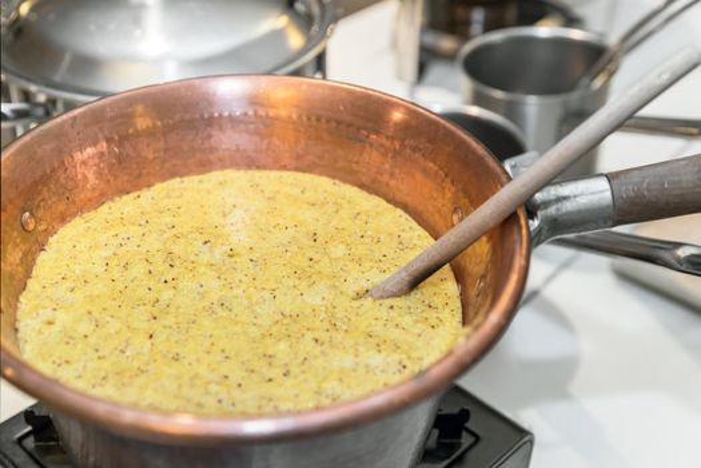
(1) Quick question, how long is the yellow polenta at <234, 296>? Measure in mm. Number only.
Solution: 248
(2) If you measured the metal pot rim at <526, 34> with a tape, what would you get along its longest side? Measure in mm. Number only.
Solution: 143
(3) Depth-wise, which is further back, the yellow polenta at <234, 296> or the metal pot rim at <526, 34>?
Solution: metal pot rim
